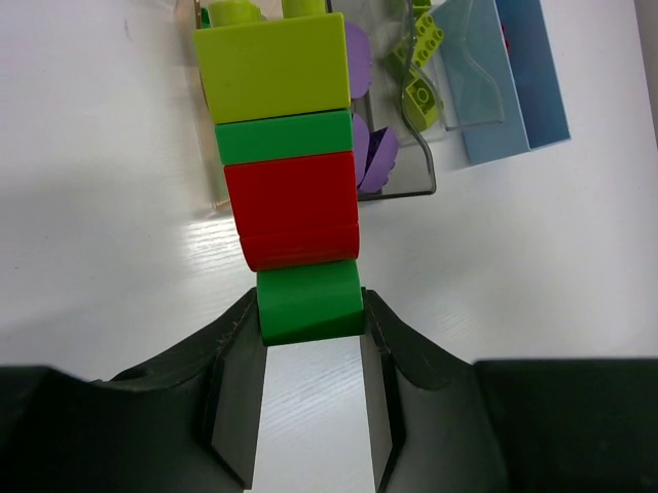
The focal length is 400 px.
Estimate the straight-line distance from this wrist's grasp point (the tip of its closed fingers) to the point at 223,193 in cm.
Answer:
17.9

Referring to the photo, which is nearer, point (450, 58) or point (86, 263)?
point (86, 263)

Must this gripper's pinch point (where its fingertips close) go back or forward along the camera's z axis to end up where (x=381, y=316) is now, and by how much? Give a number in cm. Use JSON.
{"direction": "back", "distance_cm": 3.8}

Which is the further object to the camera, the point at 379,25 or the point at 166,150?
the point at 379,25

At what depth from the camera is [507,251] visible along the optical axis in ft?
1.50

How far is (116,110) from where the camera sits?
26.8cm

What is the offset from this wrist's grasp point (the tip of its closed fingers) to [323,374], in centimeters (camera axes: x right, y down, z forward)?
(-0.1, 8.8, 18.7)

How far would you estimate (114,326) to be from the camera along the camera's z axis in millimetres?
262

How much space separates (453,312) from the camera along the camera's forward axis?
0.41m

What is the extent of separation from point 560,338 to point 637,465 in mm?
551

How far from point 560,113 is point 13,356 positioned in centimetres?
49.5

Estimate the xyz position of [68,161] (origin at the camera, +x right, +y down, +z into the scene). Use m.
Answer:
(-0.168, -0.054, 0.253)

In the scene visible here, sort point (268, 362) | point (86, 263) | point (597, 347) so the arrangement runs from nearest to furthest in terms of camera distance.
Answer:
point (86, 263) < point (268, 362) < point (597, 347)

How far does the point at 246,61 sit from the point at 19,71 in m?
0.24

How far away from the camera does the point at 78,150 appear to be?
10.08 inches

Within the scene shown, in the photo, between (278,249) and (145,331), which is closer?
(278,249)

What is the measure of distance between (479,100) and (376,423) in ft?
1.24

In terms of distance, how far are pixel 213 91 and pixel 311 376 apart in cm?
28.1

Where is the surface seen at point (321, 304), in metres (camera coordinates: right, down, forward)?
(-0.003, 0.016, 0.115)

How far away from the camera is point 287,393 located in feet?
1.05

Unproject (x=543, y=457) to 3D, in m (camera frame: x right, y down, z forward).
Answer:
(0.015, 0.015, 0.029)

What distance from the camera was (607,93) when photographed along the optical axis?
23.06 inches

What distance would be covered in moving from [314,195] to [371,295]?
1.92 inches

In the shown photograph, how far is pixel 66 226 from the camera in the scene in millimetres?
251

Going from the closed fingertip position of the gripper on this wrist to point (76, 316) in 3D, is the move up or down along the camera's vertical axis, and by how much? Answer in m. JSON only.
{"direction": "down", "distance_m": 0.026}

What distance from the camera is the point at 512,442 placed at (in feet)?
0.10

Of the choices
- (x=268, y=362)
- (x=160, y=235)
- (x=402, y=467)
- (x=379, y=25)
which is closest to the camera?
(x=402, y=467)
